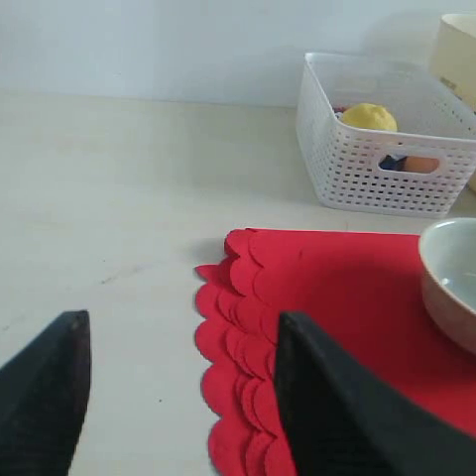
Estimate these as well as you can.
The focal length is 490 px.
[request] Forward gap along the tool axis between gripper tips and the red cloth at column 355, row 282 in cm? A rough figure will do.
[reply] ~25 centimeters
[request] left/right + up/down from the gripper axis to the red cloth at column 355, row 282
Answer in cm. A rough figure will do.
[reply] Right 14 centimeters / down 11 centimeters
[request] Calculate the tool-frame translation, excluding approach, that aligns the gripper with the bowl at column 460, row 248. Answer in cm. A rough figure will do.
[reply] Right 22 centimeters / down 9 centimeters
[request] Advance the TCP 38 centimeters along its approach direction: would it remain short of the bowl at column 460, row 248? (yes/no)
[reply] No
